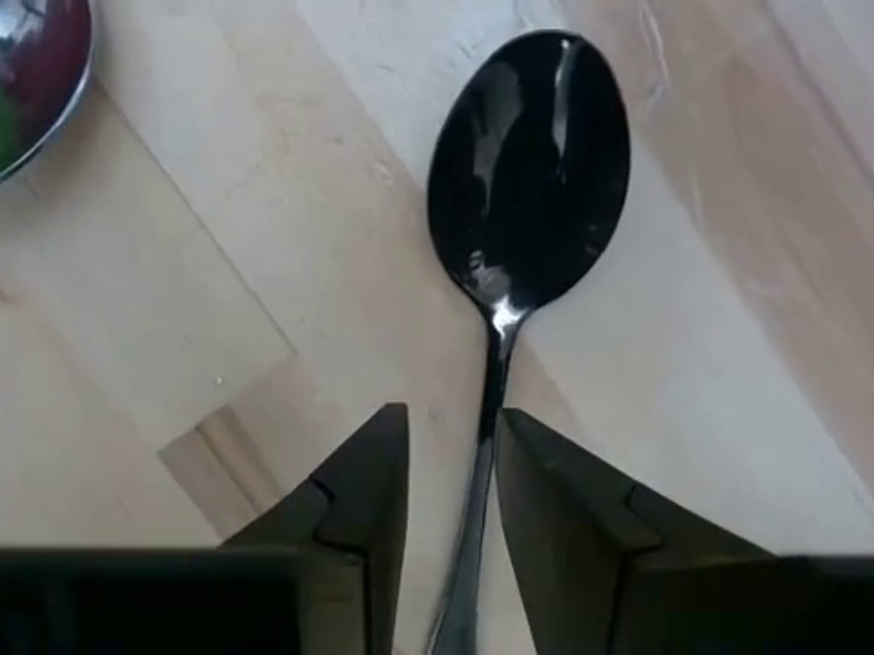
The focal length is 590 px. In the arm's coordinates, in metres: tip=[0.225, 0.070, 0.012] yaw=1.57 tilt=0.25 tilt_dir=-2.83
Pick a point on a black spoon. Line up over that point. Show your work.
Black spoon: pixel (530, 166)
Spot straight below the gripper: (456, 399)
Offset right in the image ≈ 0.014 m
Offset up in the image ≈ 0.050 m
Image right, in the arm's axes = (cos(yaw), sin(yaw)) = (cos(1.57), sin(1.57)) = (0.001, 1.000)
Image up, in the arm's axes = (-sin(yaw), cos(yaw)) = (-1.000, 0.001)
Move = offset right × image right + offset up × image up = 0.014 × (0.001, 1.000) + 0.050 × (-1.000, 0.001) = (-0.050, 0.014) m
Target = tip + move = (0.225, 0.070) + (-0.050, 0.014) = (0.175, 0.084) m
Length of the move = √((-0.050)² + 0.014²) = 0.052 m
Lined up before moving (within 0.02 m)? 0.052 ≥ 0.02, so no
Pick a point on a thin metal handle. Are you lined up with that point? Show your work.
Thin metal handle: pixel (465, 584)
Spot straight below the gripper: (456, 399)
Offset right in the image ≈ 0.003 m
Offset up in the image ≈ -0.046 m
Image right, in the arm's axes = (cos(yaw), sin(yaw)) = (cos(1.57), sin(1.57)) = (0.001, 1.000)
Image up, in the arm's axes = (-sin(yaw), cos(yaw)) = (-1.000, 0.001)
Move = offset right × image right + offset up × image up = 0.003 × (0.001, 1.000) + (-0.046) × (-1.000, 0.001) = (0.046, 0.003) m
Target = tip + move = (0.225, 0.070) + (0.046, 0.003) = (0.271, 0.073) m
Length of the move = √(0.046² + 0.003²) = 0.046 m
Lined up (within 0.02 m)? 0.046 ≥ 0.02, so no
